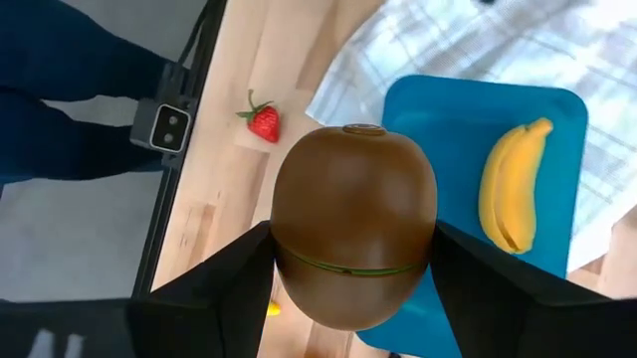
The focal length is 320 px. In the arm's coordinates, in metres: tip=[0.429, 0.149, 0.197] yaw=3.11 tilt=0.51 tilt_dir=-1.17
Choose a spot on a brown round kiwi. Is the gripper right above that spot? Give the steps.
Brown round kiwi: pixel (354, 239)
Spot straight below the gripper: (355, 234)
Offset right in the image ≈ 0.004 m
Offset up in the image ≈ 0.000 m
Image right, in the arm's axes = (cos(yaw), sin(yaw)) = (cos(3.11), sin(3.11)) = (-1.000, 0.032)
Image up, in the arm's axes = (-sin(yaw), cos(yaw)) = (-0.032, -1.000)
Move = offset right · image right + offset up · image up = 0.004 · (-1.000, 0.032) + 0.000 · (-0.032, -1.000) = (-0.004, 0.000) m
Target = tip + move = (0.429, 0.149) + (-0.004, 0.000) = (0.425, 0.149) m
Length of the move = √((-0.004)² + 0.000²) = 0.004 m
Lined up (within 0.02 m)? 0.004 < 0.02, so yes
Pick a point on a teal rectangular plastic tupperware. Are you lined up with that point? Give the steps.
Teal rectangular plastic tupperware: pixel (453, 149)
Spot straight below the gripper: (355, 234)
Offset right in the image ≈ 0.060 m
Offset up in the image ≈ 0.062 m
Image right, in the arm's axes = (cos(yaw), sin(yaw)) = (cos(3.11), sin(3.11)) = (-1.000, 0.032)
Image up, in the arm's axes = (-sin(yaw), cos(yaw)) = (-0.032, -1.000)
Move = offset right · image right + offset up · image up = 0.060 · (-1.000, 0.032) + 0.062 · (-0.032, -1.000) = (-0.062, -0.060) m
Target = tip + move = (0.429, 0.149) + (-0.062, -0.060) = (0.367, 0.089) m
Length of the move = √((-0.062)² + (-0.060)²) = 0.086 m
Lined up (within 0.02 m)? 0.086 ≥ 0.02, so no
